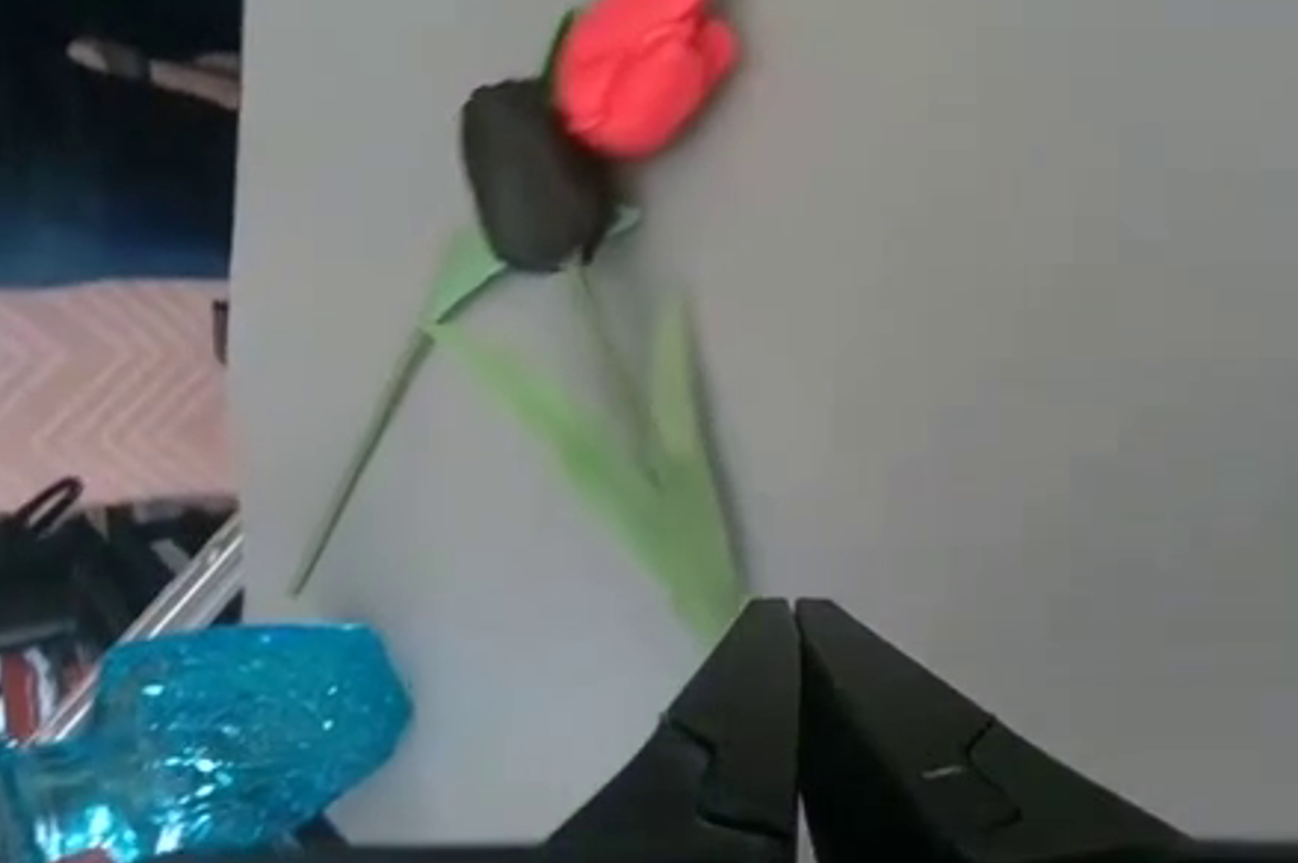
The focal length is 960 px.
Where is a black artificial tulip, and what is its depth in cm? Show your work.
Position in the image: (536, 172)
Edge pixels: (513, 81), (564, 260)
Apparent span = √((564 − 513)² + (260 − 81)²) = 186 px
True span ≈ 4.4 cm
Depth = focal length × true span / apparent span = 960 × 4.4 / 186 = 22.7 cm
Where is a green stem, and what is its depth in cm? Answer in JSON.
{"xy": [418, 335], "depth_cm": 31.9}
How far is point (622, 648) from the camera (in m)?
0.268
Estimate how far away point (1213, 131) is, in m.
0.150
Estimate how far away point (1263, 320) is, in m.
0.149
